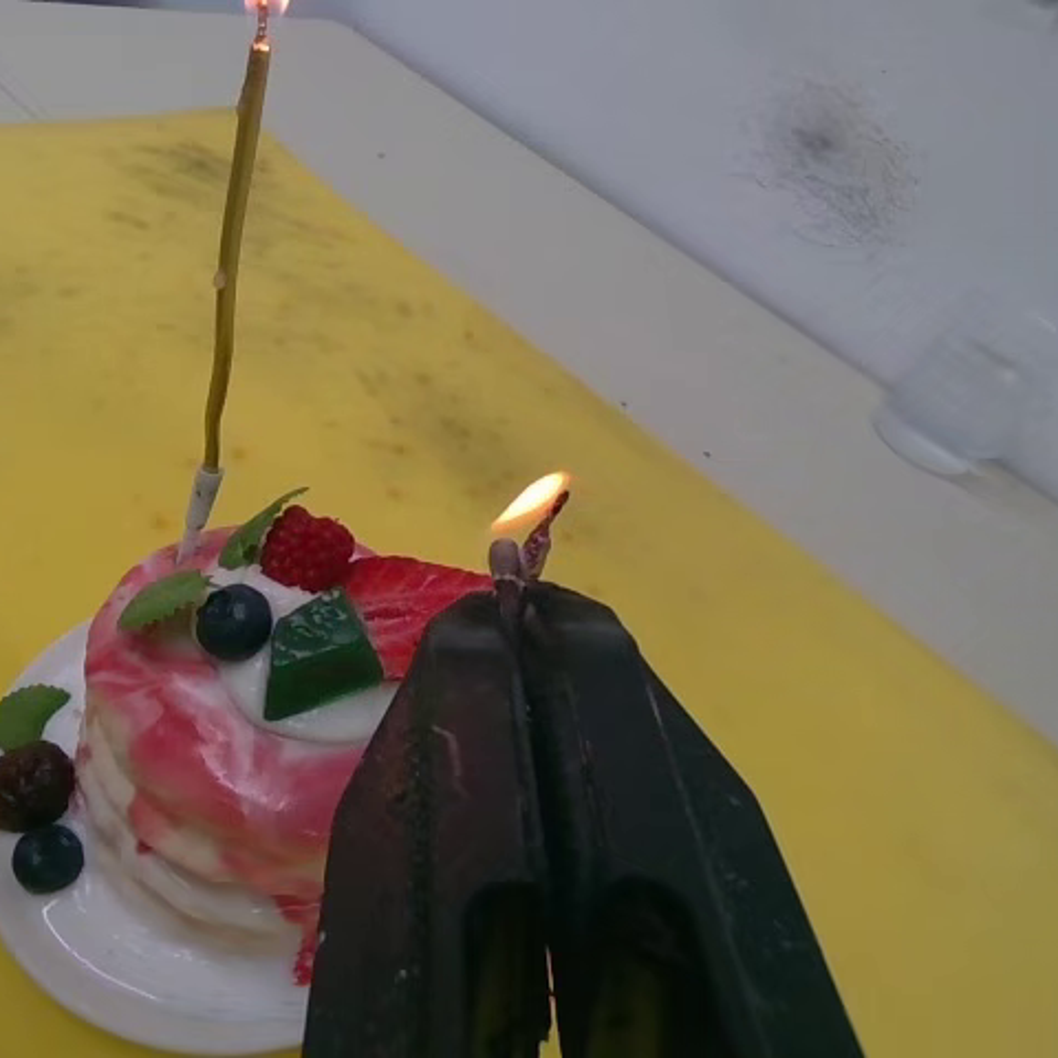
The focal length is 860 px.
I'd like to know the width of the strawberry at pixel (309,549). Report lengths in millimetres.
The width of the strawberry at pixel (309,549) is 17 millimetres.
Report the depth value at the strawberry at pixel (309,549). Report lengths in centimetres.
Along the camera's viewing axis, the strawberry at pixel (309,549) is 17.4 centimetres out.
